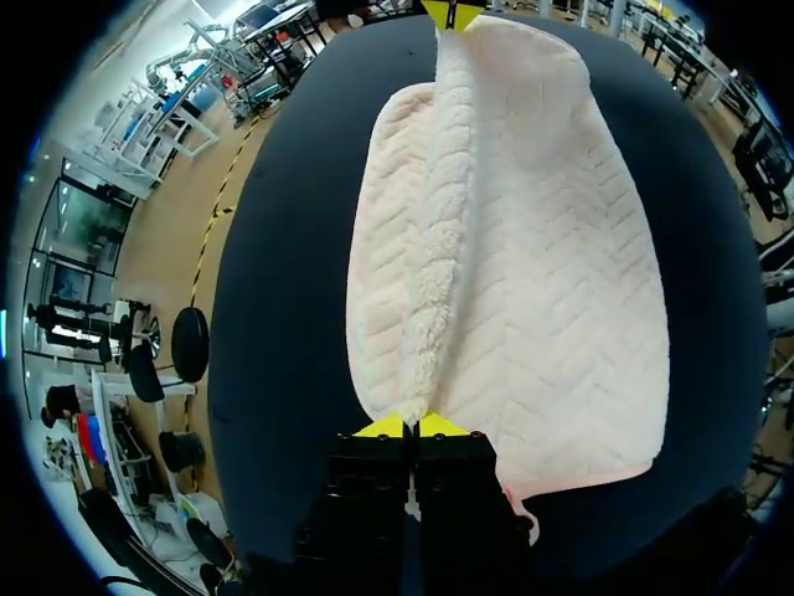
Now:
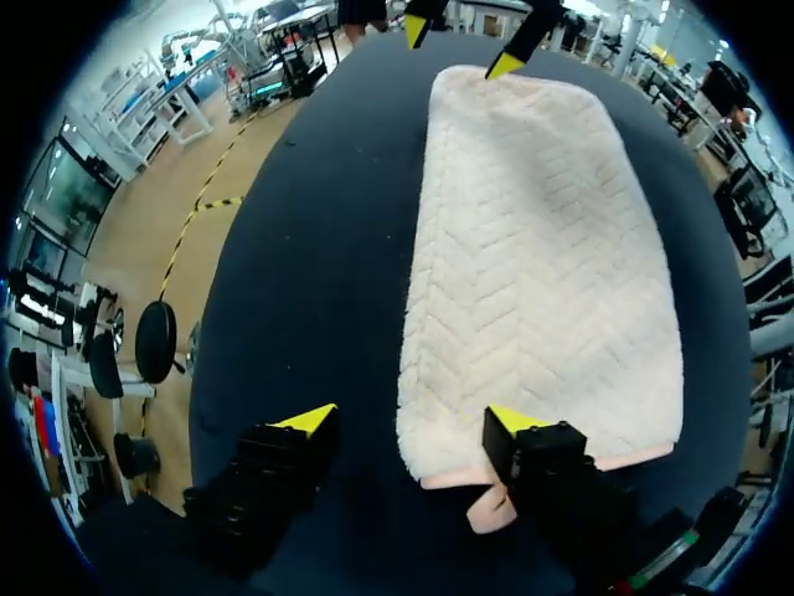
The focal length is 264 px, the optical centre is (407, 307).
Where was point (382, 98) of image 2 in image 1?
[332, 111]
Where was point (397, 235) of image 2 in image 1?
[335, 255]
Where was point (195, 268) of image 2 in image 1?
hidden
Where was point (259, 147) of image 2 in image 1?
hidden
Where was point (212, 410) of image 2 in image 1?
[224, 405]
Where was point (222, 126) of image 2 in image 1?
[228, 132]
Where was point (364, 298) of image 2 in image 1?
[312, 314]
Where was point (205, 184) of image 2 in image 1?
[220, 190]
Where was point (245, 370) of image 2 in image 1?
[241, 374]
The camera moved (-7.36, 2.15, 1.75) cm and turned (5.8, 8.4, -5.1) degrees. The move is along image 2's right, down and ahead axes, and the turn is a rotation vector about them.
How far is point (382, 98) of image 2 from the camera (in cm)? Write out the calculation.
In image 1: (332, 111)
Lens distortion: too large to triangulate
Depth ≈ 22.2 cm
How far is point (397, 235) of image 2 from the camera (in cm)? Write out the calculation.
In image 1: (335, 255)
Lens distortion: small
Corrected for the turn = (335, 255) rotated by (-5.8, -8.4, 5.1) degrees = (297, 272)
Shift in x = 297 - 397 = -100 px
Pixels from centre = 297 - 407 = -110 px
Depth = (focal length * move right - pixels from centre * move ahead) / shift = (264 * (-7.36) - (-110) * 1.75) / (-100) = (-1943.04 - (-192.5)) / (-100) = -1750.54 / (-100) = 17.5 cm
